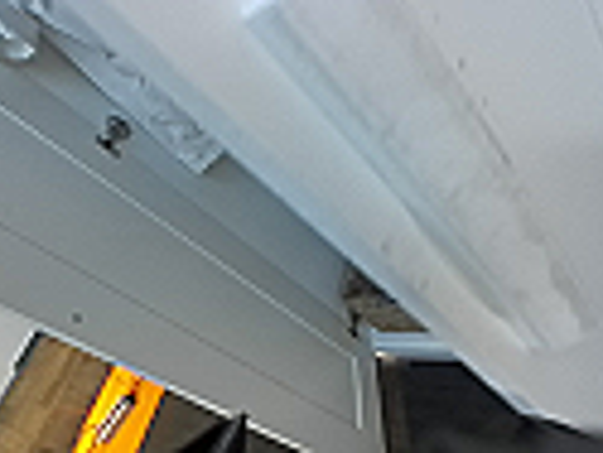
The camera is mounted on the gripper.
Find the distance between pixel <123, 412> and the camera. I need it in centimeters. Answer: Pixel <123, 412> sits about 199.9 centimeters away.
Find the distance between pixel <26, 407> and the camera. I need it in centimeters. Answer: Pixel <26, 407> sits about 273.3 centimeters away.
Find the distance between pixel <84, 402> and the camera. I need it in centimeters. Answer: Pixel <84, 402> sits about 236.3 centimeters away.
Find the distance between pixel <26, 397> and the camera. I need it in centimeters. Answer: Pixel <26, 397> sits about 279.5 centimeters away.
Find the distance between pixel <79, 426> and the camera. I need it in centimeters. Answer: Pixel <79, 426> sits about 225.5 centimeters away.
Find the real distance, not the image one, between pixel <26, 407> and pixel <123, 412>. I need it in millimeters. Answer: They're about 1229 millimeters apart.
